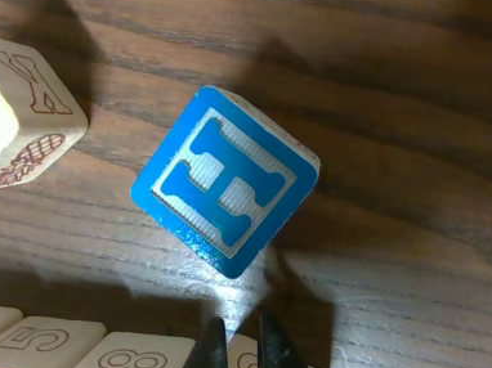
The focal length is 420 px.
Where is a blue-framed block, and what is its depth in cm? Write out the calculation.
Pixel: (256, 169)
Edges: (168, 134), (281, 225)
Span in the image = √((281 - 168)² + (225 - 134)²) = 145 px
Actual span ≈ 3.0 cm
Distance from the camera = focal length · actual span / span in the image = 420 · 3.0 / 145 = 8.7 cm
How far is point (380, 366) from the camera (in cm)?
11.6
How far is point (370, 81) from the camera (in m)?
0.10
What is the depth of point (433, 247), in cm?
10.8
